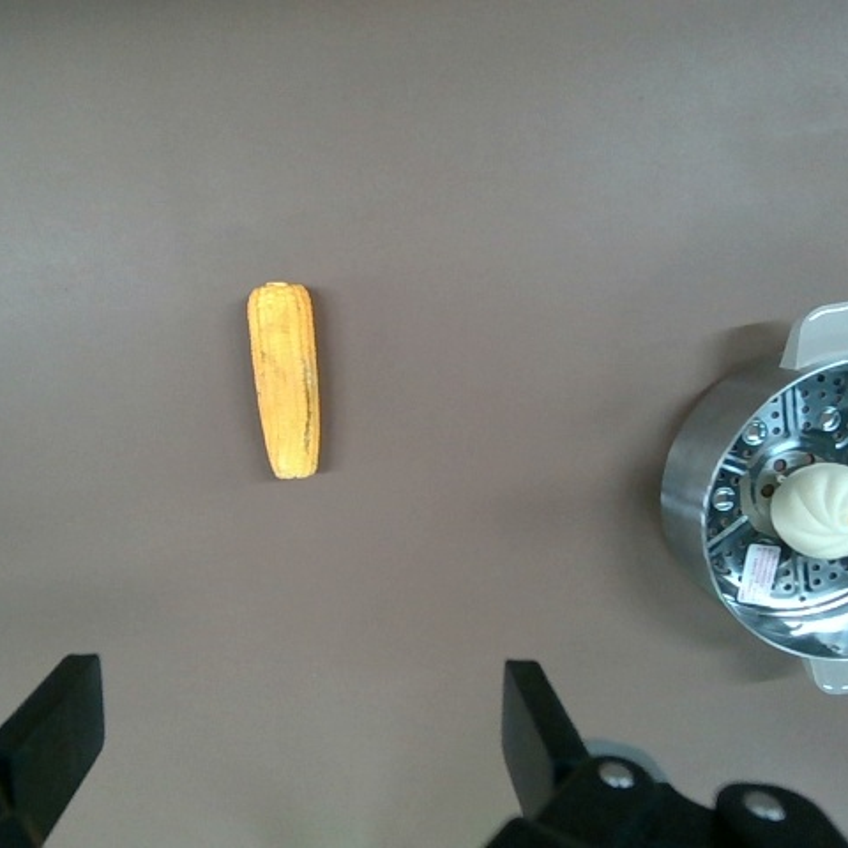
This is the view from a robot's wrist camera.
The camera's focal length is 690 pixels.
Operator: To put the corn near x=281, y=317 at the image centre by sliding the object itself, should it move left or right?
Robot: right
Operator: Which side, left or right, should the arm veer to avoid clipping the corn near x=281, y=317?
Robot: right
